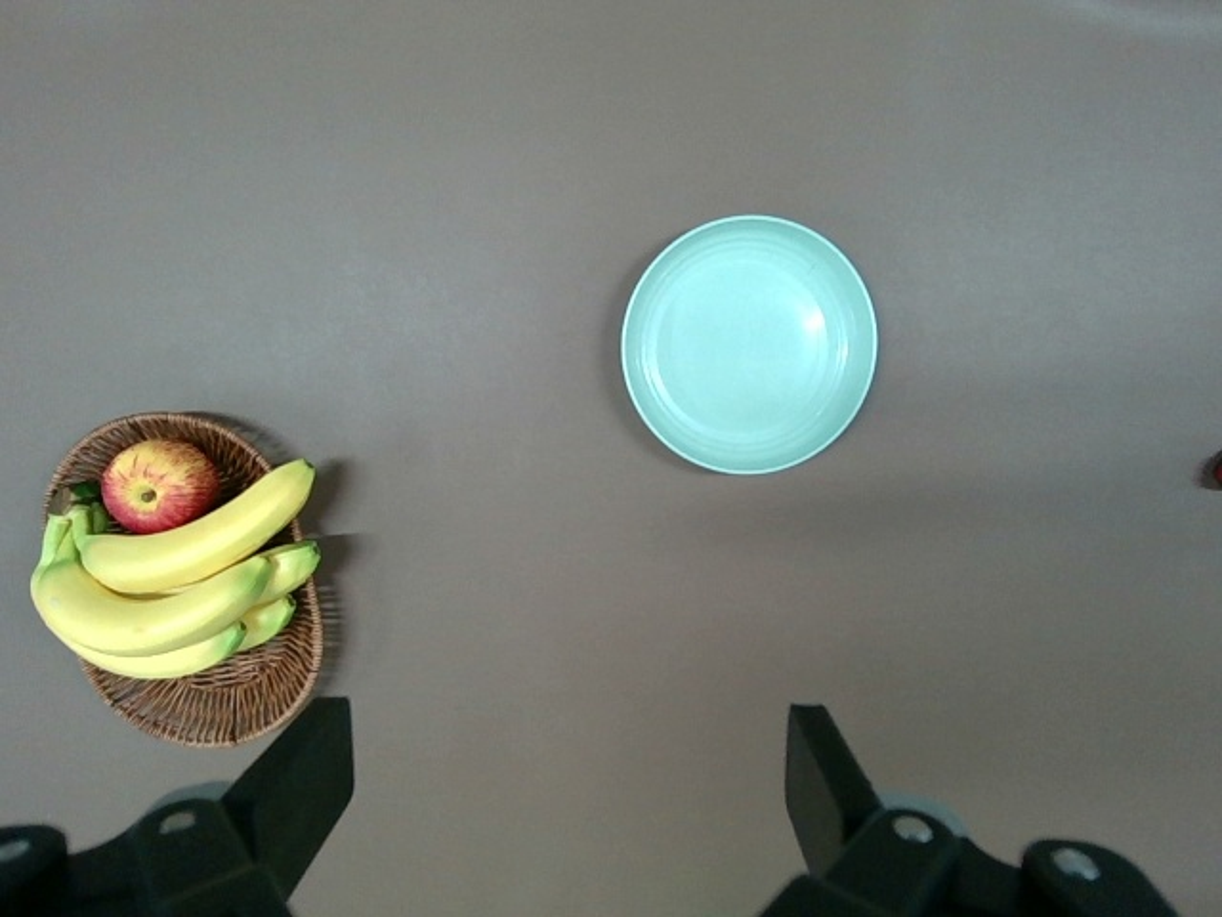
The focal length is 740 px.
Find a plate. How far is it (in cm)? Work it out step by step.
Position in the image: (749, 348)
Opposite edges: (621, 344), (877, 344)
Span in pixels = 877 - 621 = 256 px
Physical span ≈ 20.0 cm
Distance from the camera = focal length * physical span / span in pixels = 740 * 20.0 / 256 = 57.8 cm
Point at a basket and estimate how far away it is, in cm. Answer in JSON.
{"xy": [226, 705], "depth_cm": 62.5}
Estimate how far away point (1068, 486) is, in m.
0.616
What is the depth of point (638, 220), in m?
0.582
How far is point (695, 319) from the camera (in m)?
0.588
